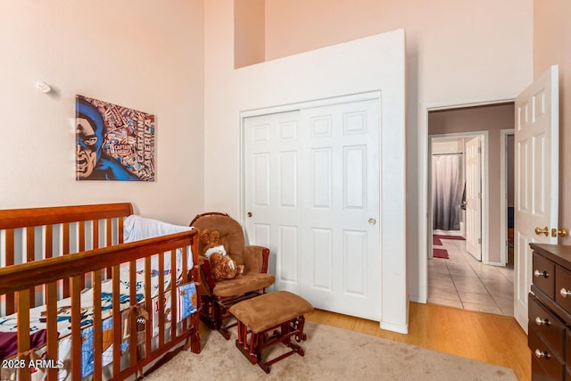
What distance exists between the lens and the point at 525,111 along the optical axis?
7.41ft

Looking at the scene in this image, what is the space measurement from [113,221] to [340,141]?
210cm

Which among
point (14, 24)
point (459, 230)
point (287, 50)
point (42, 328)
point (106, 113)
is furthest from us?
point (459, 230)

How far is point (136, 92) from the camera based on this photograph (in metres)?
2.47

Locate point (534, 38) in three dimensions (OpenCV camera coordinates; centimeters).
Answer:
(224, -137, 243)

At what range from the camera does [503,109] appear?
404 cm

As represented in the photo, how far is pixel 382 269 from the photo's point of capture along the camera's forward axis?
7.59ft

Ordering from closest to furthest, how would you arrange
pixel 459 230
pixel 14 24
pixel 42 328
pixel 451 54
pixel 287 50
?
pixel 42 328 → pixel 14 24 → pixel 451 54 → pixel 287 50 → pixel 459 230

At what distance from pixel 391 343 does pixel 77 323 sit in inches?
79.8

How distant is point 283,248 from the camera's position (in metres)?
2.86

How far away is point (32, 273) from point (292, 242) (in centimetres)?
204

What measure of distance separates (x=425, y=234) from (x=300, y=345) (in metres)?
1.72

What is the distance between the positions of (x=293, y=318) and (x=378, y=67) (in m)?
2.15

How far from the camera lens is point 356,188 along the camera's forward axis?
247cm

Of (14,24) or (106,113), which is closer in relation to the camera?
(14,24)

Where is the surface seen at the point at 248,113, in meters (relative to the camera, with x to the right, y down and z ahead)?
(-0.41, -0.85, 2.99)

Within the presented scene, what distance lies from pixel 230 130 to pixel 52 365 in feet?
7.97

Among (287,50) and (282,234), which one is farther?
(287,50)

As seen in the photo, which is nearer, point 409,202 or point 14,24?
point 14,24

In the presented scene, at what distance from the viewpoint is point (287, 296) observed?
205cm

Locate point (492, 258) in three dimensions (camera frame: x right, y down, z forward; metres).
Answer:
(3.20, 1.05, 4.18)

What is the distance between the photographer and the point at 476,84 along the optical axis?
8.66ft

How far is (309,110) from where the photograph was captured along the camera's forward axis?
267 centimetres
